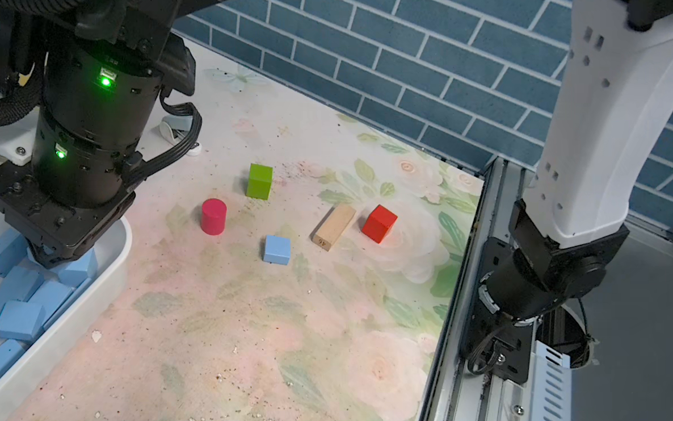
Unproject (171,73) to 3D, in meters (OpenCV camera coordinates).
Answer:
(-0.085, -0.064, 0.189)

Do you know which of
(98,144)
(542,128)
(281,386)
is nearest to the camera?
(98,144)

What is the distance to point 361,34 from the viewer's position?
2.349 feet

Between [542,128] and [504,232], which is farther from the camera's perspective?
[542,128]

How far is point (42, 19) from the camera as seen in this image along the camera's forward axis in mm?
157

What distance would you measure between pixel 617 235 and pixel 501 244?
0.636ft

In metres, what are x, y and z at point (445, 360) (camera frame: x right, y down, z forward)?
(0.116, 0.159, 0.442)

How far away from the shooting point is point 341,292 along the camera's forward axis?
1.478ft

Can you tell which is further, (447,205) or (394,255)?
(447,205)

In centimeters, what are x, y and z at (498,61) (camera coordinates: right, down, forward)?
(23.2, -20.4, 68.3)

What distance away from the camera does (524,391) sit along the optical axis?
0.444m

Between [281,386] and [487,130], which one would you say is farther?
[487,130]

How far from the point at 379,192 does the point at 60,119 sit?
1.551 feet

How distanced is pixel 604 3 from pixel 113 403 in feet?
1.436

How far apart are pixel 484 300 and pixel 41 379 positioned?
1.551ft

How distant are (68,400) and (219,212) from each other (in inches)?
9.17

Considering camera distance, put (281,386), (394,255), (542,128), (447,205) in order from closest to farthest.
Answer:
(281,386)
(394,255)
(447,205)
(542,128)

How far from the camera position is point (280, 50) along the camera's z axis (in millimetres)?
774

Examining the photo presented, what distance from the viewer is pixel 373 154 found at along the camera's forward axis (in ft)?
2.199

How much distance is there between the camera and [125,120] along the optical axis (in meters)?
0.184

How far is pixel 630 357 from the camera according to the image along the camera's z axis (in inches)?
20.92

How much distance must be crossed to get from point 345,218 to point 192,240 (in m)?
0.204

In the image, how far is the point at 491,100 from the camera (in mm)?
714
